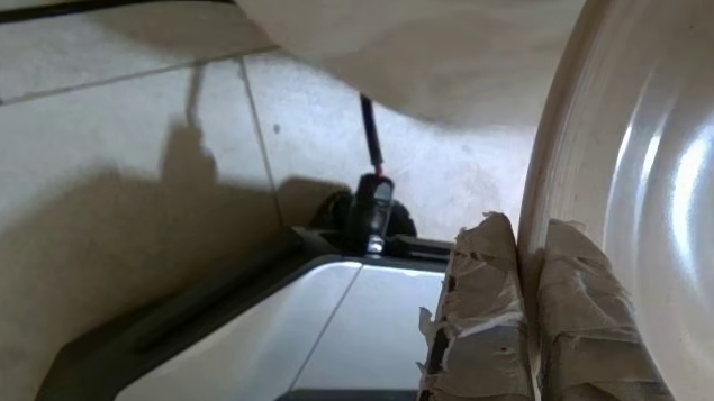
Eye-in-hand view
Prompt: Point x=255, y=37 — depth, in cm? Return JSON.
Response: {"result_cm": 65.4}

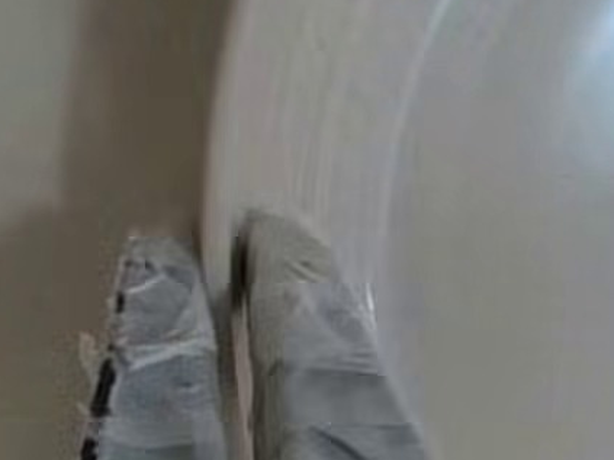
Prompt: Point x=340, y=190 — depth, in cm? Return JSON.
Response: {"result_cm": 14.8}

